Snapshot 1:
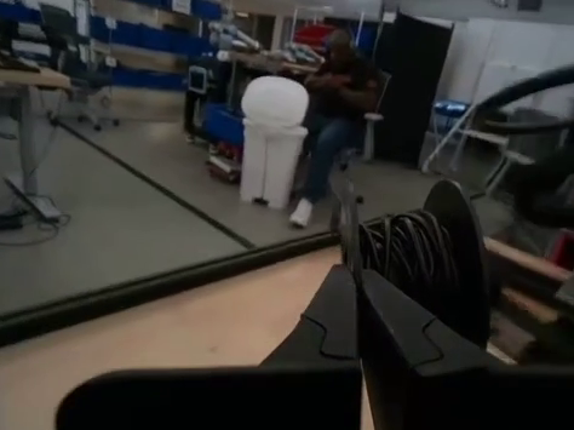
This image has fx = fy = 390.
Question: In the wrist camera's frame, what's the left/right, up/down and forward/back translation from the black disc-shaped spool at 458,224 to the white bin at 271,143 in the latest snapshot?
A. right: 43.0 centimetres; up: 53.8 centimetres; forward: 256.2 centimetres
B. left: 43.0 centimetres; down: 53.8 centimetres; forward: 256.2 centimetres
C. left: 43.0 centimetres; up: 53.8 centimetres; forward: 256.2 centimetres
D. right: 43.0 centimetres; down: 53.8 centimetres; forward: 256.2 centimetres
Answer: C

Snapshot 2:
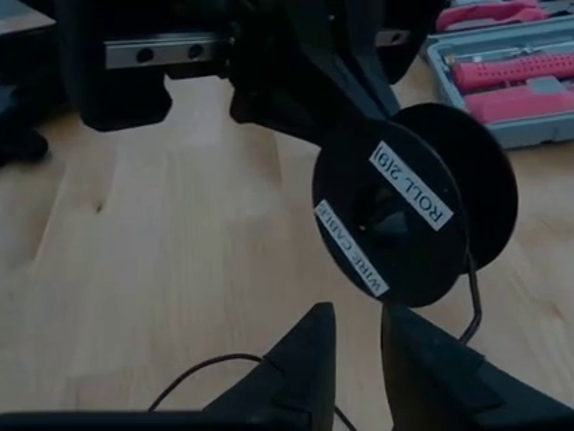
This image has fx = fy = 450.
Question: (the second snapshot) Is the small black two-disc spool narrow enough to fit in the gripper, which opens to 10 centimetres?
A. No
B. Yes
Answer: B

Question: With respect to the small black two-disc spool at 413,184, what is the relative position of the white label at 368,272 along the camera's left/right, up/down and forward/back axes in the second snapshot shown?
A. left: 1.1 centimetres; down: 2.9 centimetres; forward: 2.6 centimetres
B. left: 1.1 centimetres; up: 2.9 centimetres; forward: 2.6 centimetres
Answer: A

